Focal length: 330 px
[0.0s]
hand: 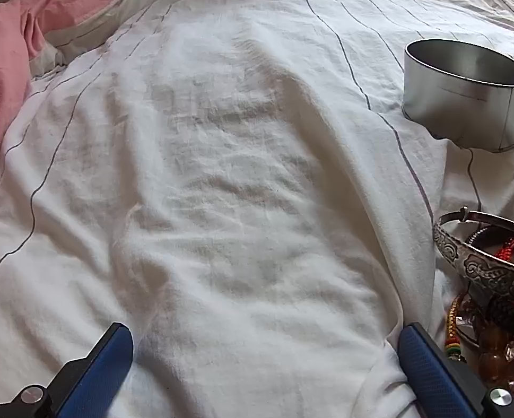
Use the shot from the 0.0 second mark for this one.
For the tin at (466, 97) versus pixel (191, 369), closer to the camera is pixel (191, 369).
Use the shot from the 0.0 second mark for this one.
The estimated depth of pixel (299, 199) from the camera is 0.147 meters.
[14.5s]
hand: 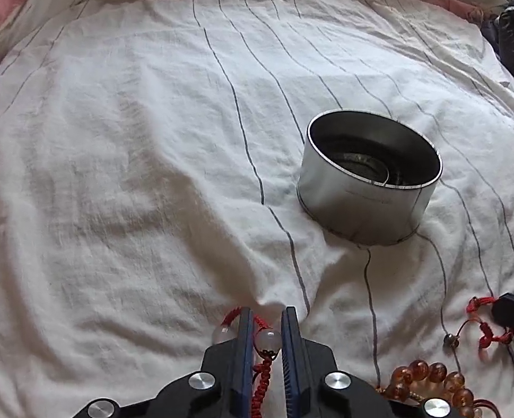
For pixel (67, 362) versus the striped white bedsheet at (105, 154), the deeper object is the striped white bedsheet at (105, 154).
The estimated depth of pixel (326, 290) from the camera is 0.164 meters.
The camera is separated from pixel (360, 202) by 0.185 meters.
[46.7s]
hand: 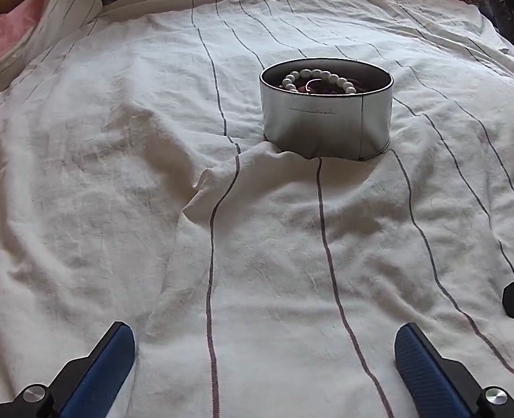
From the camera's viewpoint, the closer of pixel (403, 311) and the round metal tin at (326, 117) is pixel (403, 311).
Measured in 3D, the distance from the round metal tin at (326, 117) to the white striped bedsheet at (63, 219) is 0.162 meters.
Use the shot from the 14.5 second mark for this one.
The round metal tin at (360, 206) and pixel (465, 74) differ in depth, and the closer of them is the round metal tin at (360, 206).
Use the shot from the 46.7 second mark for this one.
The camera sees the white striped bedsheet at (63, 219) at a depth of 0.154 meters.
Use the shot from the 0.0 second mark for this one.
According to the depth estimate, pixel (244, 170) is 0.161 meters from the camera.
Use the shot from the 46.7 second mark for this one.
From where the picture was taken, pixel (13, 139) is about 0.210 meters away.
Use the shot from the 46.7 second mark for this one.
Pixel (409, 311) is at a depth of 0.124 meters.
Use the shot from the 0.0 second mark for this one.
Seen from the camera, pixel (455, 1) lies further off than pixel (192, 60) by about 0.229 meters.
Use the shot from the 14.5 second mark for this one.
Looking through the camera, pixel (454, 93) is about 0.457 meters away.
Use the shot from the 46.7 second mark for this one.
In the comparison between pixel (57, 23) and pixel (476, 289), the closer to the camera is pixel (476, 289).
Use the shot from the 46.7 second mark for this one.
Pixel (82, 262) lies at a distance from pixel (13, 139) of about 0.164 meters.
